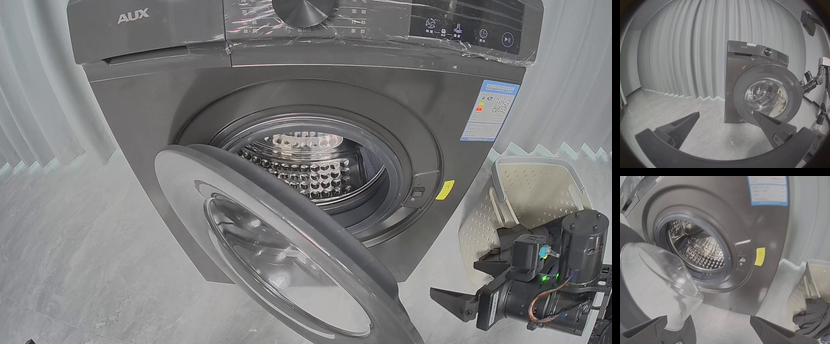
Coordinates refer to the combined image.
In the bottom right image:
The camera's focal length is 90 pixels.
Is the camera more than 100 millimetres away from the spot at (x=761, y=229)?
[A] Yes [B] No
[A]
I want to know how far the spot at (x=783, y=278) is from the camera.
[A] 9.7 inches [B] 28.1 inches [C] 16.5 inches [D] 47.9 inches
[B]
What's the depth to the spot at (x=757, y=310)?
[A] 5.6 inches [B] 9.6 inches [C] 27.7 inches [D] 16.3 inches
[D]
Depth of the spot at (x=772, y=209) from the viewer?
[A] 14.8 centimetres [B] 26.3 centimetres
[A]
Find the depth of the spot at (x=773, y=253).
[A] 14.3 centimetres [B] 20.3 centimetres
[B]
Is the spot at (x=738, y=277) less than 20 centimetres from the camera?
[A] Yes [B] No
[B]
